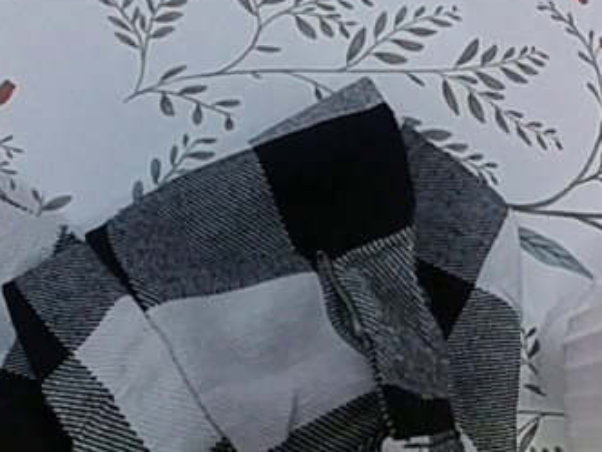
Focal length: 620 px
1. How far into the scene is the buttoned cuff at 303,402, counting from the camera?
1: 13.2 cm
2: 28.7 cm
1
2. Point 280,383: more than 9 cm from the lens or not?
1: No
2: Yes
2
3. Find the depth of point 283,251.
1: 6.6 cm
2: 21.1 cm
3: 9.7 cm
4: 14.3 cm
4
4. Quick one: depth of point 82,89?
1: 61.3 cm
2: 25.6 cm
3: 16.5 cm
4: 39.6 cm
3
